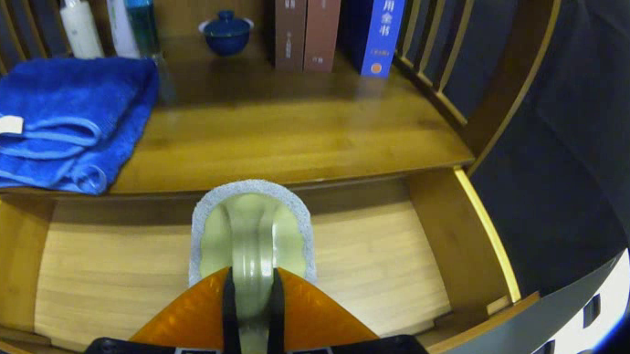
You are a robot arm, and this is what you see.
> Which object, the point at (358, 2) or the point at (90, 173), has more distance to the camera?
Probably the point at (358, 2).
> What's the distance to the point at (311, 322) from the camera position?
3.7 inches or so.
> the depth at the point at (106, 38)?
Close to 14.0 inches.
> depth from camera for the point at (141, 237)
Looks like 11.6 inches.
